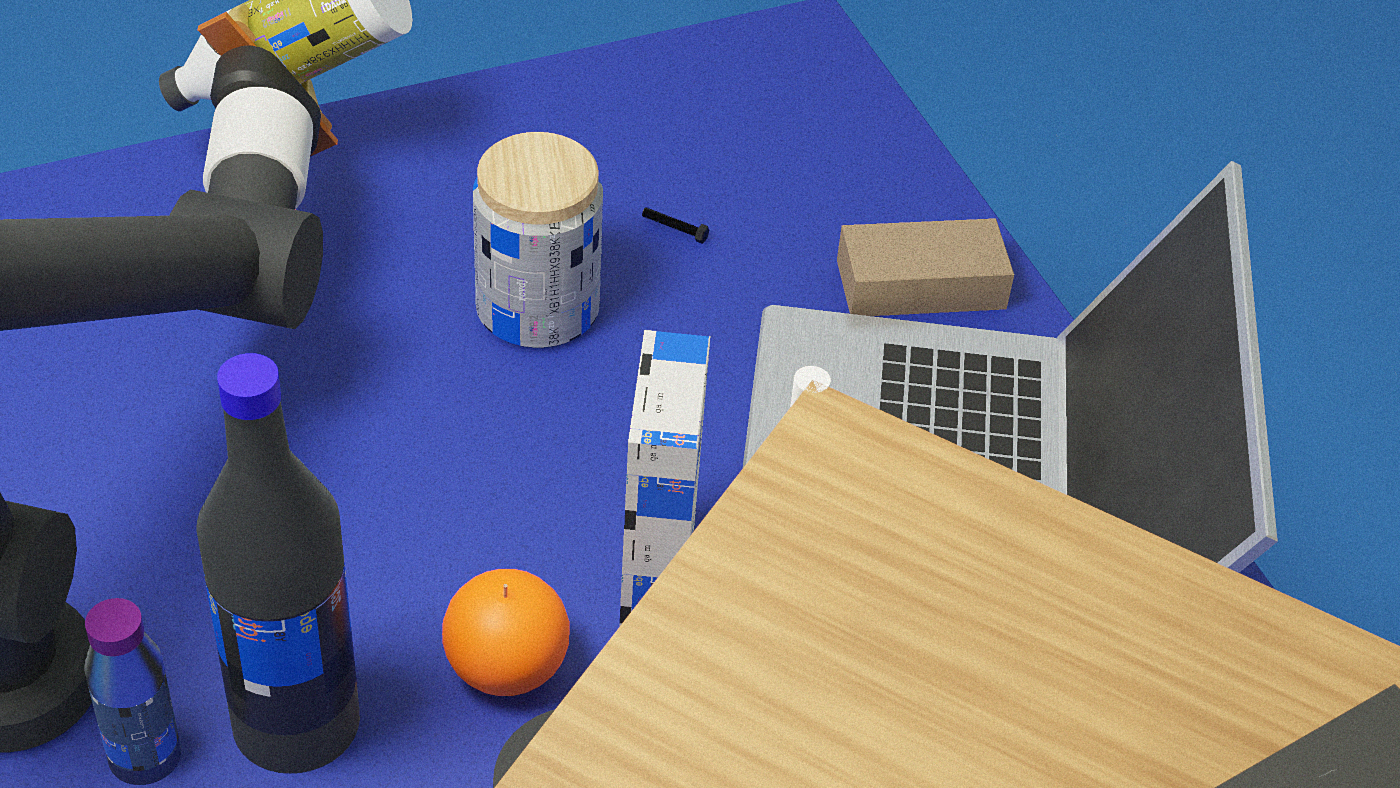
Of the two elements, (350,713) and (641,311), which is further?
(641,311)

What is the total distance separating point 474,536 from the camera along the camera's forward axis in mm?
1402

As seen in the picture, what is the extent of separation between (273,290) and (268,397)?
282 mm

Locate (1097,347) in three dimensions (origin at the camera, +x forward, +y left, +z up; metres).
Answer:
(1.476, -0.272, 0.032)

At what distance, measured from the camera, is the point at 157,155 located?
163.7cm

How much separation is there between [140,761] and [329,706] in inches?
4.48

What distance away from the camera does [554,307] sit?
1.487m

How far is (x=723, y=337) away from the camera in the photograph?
5.048ft

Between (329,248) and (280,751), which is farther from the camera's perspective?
(329,248)

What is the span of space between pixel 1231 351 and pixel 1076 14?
1859 millimetres

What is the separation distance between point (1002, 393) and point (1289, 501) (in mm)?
1082

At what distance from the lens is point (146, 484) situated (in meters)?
1.416

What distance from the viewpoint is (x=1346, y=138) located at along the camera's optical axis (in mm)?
2924

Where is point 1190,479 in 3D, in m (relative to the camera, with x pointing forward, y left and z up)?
(1.290, -0.293, -0.051)

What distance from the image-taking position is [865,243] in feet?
5.120

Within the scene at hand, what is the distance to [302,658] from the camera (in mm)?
1194

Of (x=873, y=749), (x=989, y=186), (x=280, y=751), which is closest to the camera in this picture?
(x=873, y=749)

